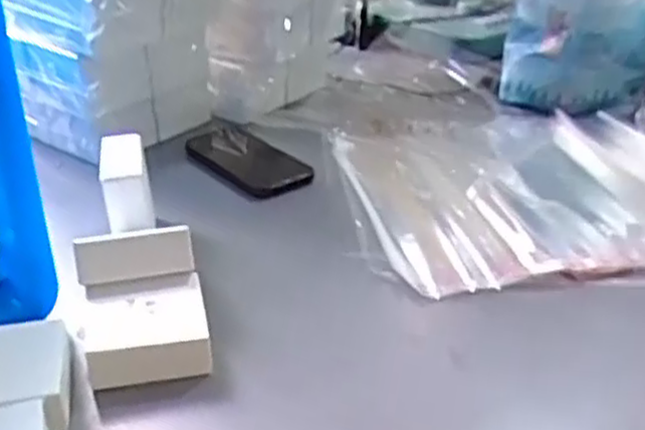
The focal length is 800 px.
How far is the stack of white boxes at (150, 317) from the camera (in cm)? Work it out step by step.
Edge pixels: (127, 232), (148, 383)
Physical size ≈ 12.0 cm
Size in the image = √((148 - 127)² + (383 - 232)²) = 152 px
Depth = focal length · physical size / size in the image = 800 · 12.0 / 152 = 63.2 cm
